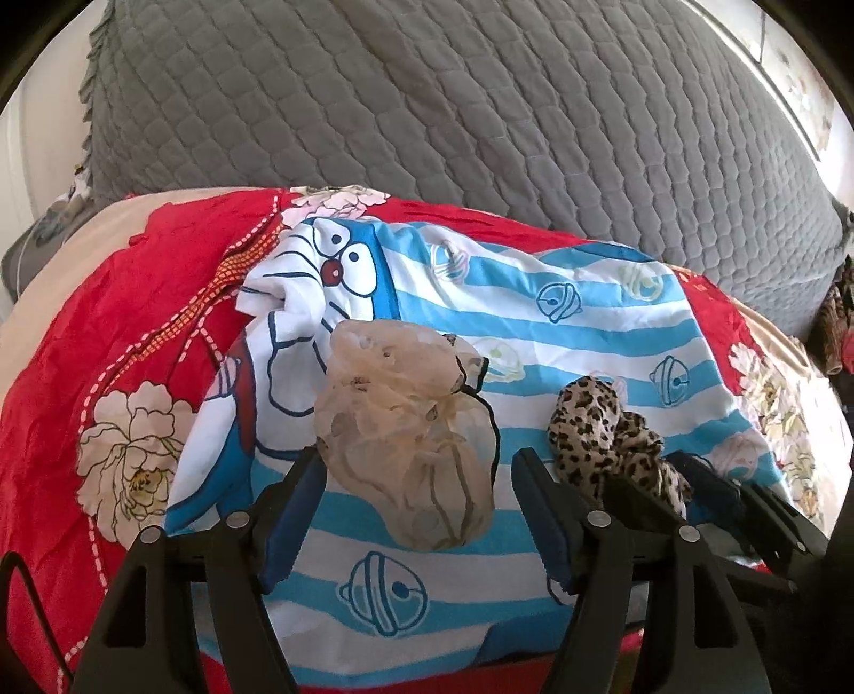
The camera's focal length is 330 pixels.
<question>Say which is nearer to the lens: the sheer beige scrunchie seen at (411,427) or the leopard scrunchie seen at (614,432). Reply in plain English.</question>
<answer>Checking the sheer beige scrunchie seen at (411,427) against the leopard scrunchie seen at (614,432), the one with less depth is the sheer beige scrunchie.</answer>
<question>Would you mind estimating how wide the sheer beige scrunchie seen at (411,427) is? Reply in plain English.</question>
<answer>To fit around the sheer beige scrunchie seen at (411,427), the fingers should spread 63 millimeters.</answer>
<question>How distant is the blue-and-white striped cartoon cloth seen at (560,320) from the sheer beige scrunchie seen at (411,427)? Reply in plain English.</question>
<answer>The blue-and-white striped cartoon cloth lies at a distance from the sheer beige scrunchie seen at (411,427) of about 167 millimeters.</answer>
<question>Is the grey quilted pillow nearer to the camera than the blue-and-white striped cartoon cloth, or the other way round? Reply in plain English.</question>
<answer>Between the blue-and-white striped cartoon cloth and the grey quilted pillow, the lens is nearest to the blue-and-white striped cartoon cloth.</answer>
